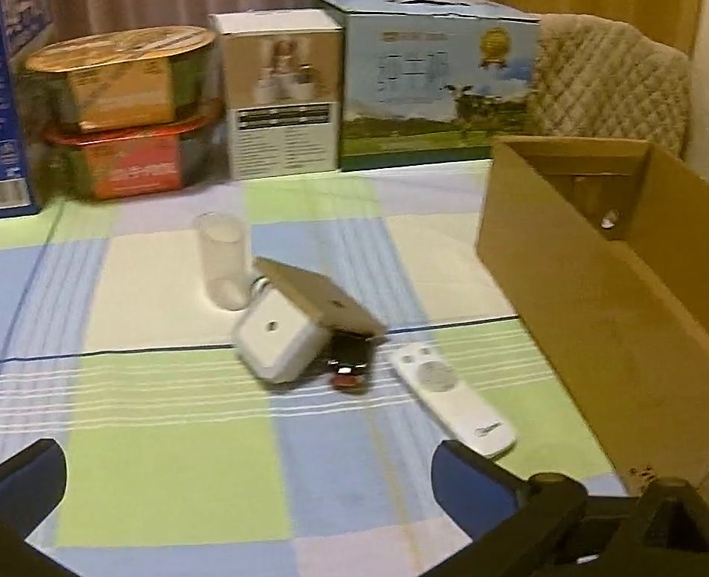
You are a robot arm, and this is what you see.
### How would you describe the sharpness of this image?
The image is somewhat soft and blurry, with little fine detail visible.

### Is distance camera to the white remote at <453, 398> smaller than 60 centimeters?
yes

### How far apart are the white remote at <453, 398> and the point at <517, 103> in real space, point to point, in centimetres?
They're about 48.0 centimeters apart.

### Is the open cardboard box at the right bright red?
No, it is brown.

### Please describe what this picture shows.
A table with a checked cloth holds a remote control, a translucent cup, a small white object beneath a piece of card, an open cardboard box and several packaged goods, with dark gripper parts visible at the lower edge.

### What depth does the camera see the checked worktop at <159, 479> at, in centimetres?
The camera is 33.4 centimeters from the checked worktop at <159, 479>.

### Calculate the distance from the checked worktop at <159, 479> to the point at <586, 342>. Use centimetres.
It comes to 32.1 centimeters.

